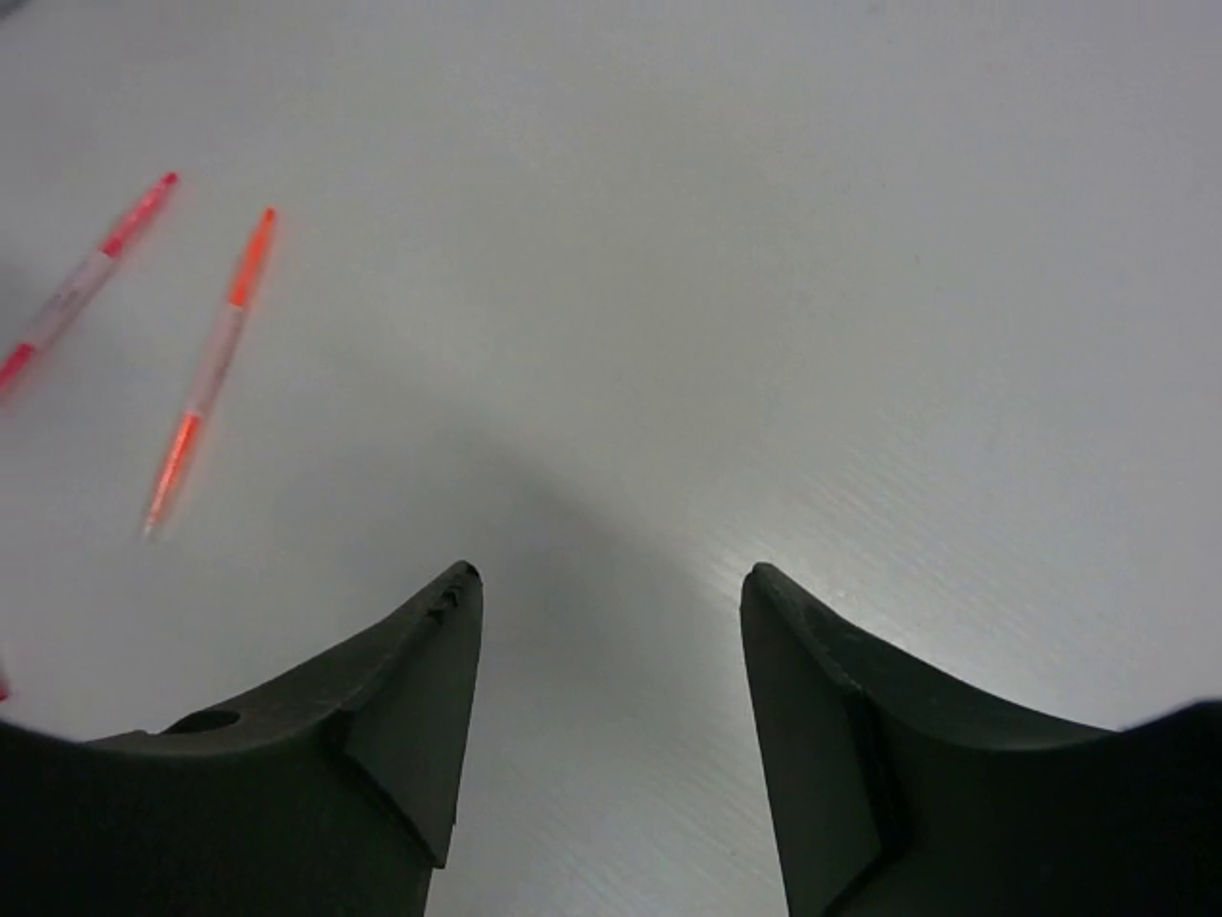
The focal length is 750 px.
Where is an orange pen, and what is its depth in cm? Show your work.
Location: (222, 342)
Endpoints: (152, 534), (271, 209)
Size in pixels = √((271 - 152)² + (534 - 209)²) = 346 px
Real size ≈ 14.1 cm
Distance from the camera = focal length × real size / size in pixels = 750 × 14.1 / 346 = 30.6 cm
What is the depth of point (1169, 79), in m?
0.298
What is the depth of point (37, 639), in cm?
29.1
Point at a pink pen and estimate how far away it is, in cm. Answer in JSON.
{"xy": [73, 295], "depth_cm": 31.6}
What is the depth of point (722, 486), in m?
0.283
